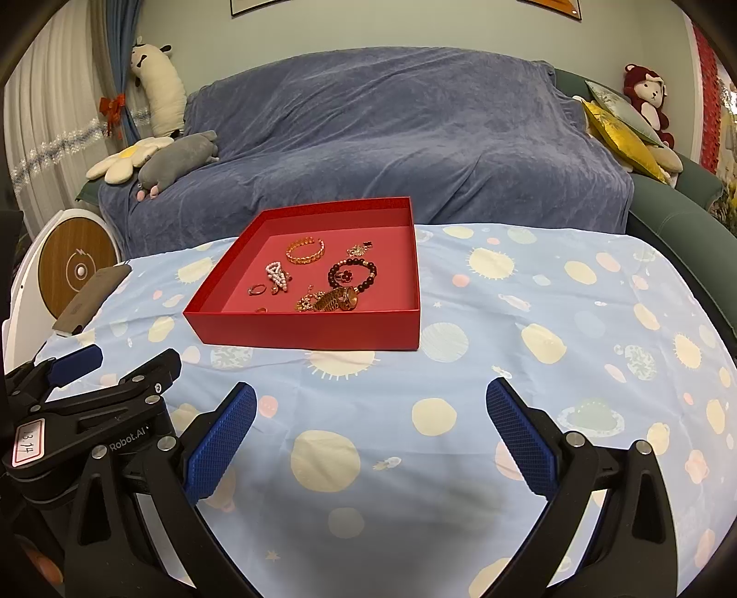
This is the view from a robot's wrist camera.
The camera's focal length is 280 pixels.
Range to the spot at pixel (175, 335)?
29.0 centimeters.

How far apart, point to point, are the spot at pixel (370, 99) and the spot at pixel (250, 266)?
100.4 centimeters.

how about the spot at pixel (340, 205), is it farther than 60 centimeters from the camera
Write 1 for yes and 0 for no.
0

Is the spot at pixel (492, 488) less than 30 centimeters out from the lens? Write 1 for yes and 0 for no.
1

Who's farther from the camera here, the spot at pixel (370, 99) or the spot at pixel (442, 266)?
The spot at pixel (370, 99).

